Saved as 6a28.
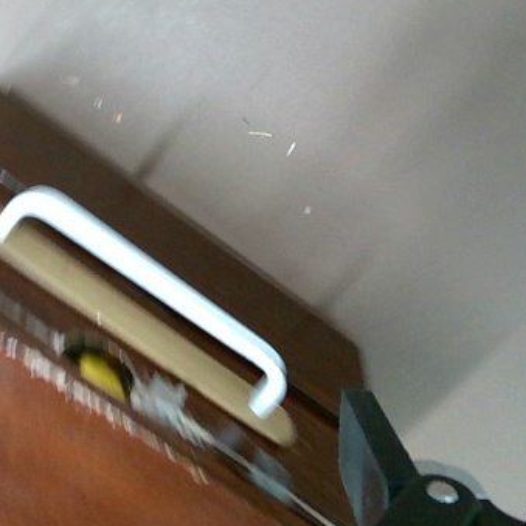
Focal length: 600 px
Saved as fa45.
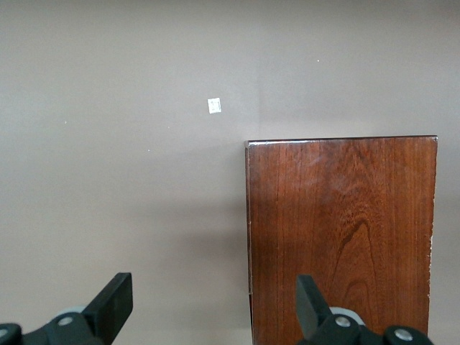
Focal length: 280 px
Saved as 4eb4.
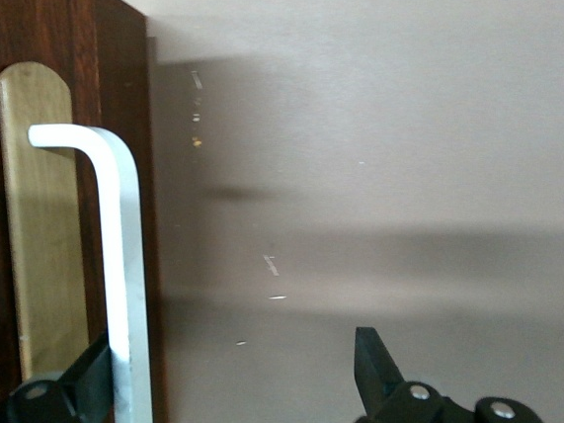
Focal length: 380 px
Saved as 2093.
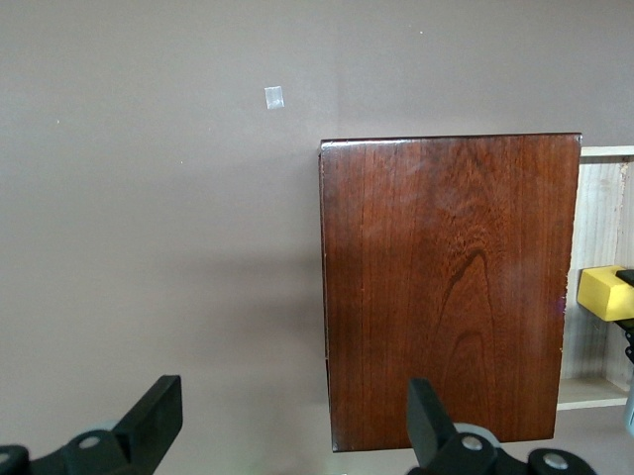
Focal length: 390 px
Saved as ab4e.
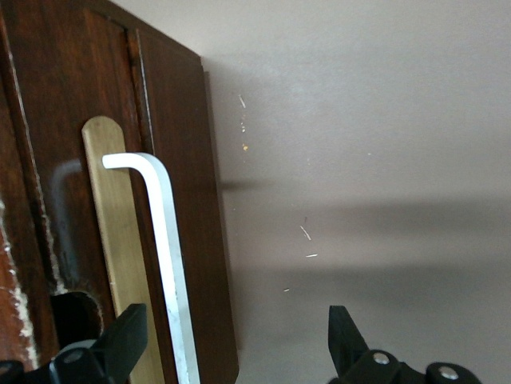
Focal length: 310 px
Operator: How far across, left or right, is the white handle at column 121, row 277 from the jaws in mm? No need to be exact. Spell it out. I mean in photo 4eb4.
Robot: left by thirty-seven millimetres
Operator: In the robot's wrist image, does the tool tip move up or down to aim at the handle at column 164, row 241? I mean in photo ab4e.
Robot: up
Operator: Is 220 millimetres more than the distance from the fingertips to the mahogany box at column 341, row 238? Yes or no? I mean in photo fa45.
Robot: no
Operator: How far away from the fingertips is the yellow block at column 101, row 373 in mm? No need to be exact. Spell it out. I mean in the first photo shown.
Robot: one hundred ten millimetres
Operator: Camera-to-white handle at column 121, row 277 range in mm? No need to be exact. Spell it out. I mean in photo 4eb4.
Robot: one hundred twenty-four millimetres
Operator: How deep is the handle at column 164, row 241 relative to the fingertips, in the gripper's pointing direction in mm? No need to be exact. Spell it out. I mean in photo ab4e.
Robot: five millimetres
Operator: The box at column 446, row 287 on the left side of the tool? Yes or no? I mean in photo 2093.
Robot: no
